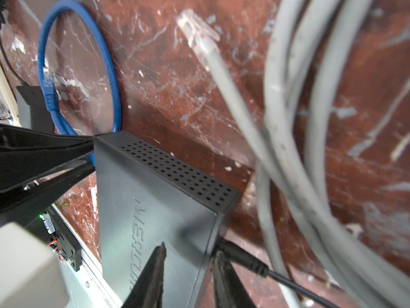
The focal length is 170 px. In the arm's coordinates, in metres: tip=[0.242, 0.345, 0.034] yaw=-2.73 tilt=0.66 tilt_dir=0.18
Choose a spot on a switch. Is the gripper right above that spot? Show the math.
Switch: at (159, 192)
Where the gripper would land: (185, 253)
Offset right in the image: about -0.018 m
Offset up in the image: about 0.030 m
Image right, in the arm's axes = (cos(yaw), sin(yaw)) = (cos(-2.73), sin(-2.73)) = (-0.916, -0.400)
Image up, in the arm's axes = (-sin(yaw), cos(yaw)) = (0.400, -0.916)
Move = offset right * image right + offset up * image up = -0.018 * (-0.916, -0.400) + 0.030 * (0.400, -0.916) = (0.028, -0.020) m
New position = tip + move = (0.242, 0.345) + (0.028, -0.020) = (0.270, 0.325) m
Length of the move = sqrt(0.028^2 + (-0.020)^2) = 0.034 m
Lined up (within 0.02 m)? 0.034 >= 0.02, so no
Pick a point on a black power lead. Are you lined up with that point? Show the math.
Black power lead: at (246, 262)
Where the gripper would land: (185, 253)
Offset right in the image: about 0.030 m
Offset up in the image: about 0.003 m
Image right, in the arm's axes = (cos(yaw), sin(yaw)) = (cos(-2.73), sin(-2.73)) = (-0.916, -0.400)
Image up, in the arm's axes = (-sin(yaw), cos(yaw)) = (0.400, -0.916)
Move = offset right * image right + offset up * image up = 0.030 * (-0.916, -0.400) + 0.003 * (0.400, -0.916) = (-0.026, -0.015) m
New position = tip + move = (0.242, 0.345) + (-0.026, -0.015) = (0.216, 0.330) m
Length of the move = sqrt((-0.026)^2 + (-0.015)^2) = 0.030 m
Lined up (within 0.02 m)? 0.030 >= 0.02, so no
